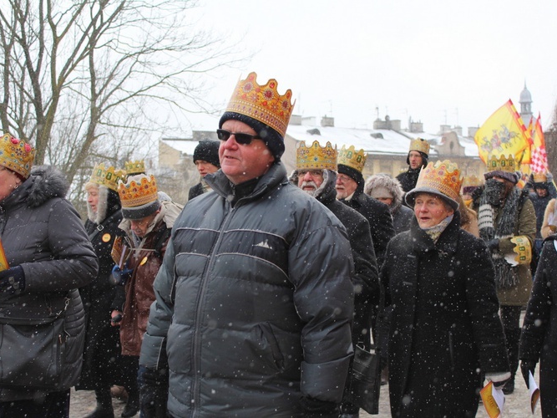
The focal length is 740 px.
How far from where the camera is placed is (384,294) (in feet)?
16.5

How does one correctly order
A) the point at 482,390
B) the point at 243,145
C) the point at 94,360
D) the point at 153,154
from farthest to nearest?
the point at 153,154 > the point at 94,360 > the point at 482,390 > the point at 243,145

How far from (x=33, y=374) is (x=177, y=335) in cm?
173

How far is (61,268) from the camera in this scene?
4582 millimetres

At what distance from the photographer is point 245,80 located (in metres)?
3.55

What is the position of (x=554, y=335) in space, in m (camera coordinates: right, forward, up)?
(1.78, 4.78, -0.81)

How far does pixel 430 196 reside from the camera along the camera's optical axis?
16.0ft

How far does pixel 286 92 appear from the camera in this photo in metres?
3.56

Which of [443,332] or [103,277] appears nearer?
[443,332]

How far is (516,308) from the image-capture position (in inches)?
292

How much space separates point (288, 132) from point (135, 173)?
148ft

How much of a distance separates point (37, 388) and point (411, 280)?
2.43m

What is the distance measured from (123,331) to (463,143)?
207 ft

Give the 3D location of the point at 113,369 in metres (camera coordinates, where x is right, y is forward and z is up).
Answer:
(-1.48, 6.64, -1.43)

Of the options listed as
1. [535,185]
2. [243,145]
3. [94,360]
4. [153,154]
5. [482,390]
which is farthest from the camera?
[153,154]

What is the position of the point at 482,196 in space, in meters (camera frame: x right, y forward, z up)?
(2.07, 7.56, 0.12)

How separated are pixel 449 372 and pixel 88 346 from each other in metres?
3.39

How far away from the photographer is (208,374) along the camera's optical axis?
313 centimetres

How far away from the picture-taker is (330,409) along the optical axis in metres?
3.07

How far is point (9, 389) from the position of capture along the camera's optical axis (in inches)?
180

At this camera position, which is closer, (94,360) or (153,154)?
(94,360)

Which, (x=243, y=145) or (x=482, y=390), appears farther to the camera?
(x=482, y=390)

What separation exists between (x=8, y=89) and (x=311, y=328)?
13.3m
